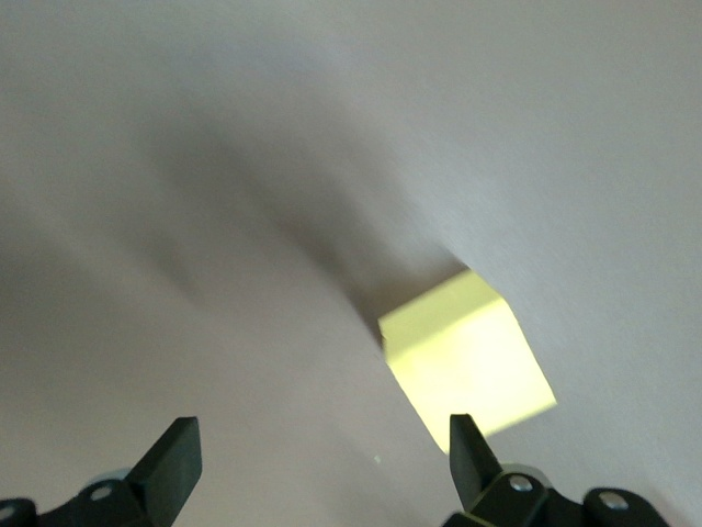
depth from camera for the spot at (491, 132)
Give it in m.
roughly 0.232 meters
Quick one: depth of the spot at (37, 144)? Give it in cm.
roughly 24.1 centimeters
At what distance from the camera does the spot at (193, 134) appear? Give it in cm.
roughly 23.7 centimeters
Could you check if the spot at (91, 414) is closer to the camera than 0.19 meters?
no
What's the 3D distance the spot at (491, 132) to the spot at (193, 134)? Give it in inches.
roughly 6.5 inches
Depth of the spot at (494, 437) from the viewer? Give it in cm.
roughly 27.0 centimeters
